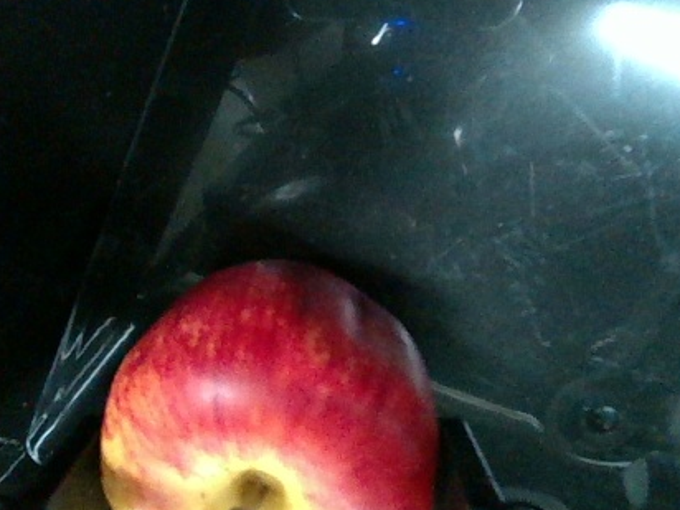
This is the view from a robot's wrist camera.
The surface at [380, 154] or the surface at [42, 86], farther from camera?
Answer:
The surface at [380, 154].
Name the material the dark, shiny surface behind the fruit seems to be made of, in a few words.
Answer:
Glossy plastic, by the look of it
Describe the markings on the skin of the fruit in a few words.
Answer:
Yellowish speckles and streaks
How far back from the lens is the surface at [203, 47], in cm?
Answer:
15.2 centimeters.
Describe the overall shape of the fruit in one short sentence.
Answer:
The fruit is rounded, with a dip around its stem area.
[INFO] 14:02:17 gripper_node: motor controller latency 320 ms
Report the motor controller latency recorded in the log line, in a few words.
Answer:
320 ms
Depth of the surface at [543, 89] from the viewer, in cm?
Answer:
14.7 centimeters.
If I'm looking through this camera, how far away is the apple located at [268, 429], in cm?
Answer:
11.8 centimeters.
